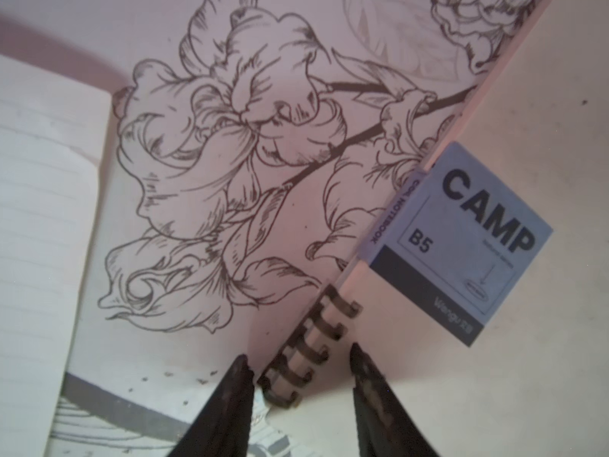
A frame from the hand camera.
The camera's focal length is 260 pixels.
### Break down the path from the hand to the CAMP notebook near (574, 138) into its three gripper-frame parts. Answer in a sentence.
Travel 10.9 cm to the right, 7.1 cm up and 4.5 cm forward.

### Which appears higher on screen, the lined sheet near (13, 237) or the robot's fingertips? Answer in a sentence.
In the shot, the lined sheet near (13, 237) appears higher than the robot's fingertips.

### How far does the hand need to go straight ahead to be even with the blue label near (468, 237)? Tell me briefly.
Around 2.7 cm forward.

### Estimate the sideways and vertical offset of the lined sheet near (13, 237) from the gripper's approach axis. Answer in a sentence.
To line the gripper up with the lined sheet near (13, 237) in its own frame, it should move 10.0 cm to the left and 4.4 cm up.

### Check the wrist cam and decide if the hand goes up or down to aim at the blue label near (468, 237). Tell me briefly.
Up from the camera's view.

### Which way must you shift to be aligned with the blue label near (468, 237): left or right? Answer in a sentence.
It's right for the blue label near (468, 237).

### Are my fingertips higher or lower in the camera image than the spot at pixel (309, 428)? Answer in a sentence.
The fingertips are higher in the camera image.

